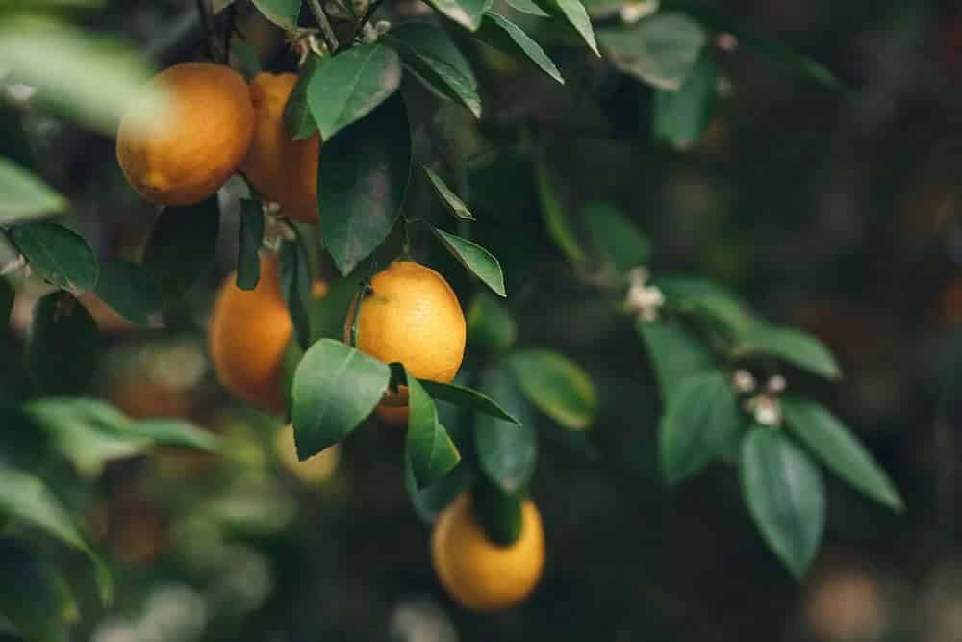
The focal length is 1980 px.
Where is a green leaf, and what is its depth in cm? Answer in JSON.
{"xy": [364, 183], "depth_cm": 76.0}
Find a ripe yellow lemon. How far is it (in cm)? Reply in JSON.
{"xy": [252, 337], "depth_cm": 95.1}
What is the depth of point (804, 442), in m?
1.058
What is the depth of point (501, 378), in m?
1.015
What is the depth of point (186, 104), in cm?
78.8
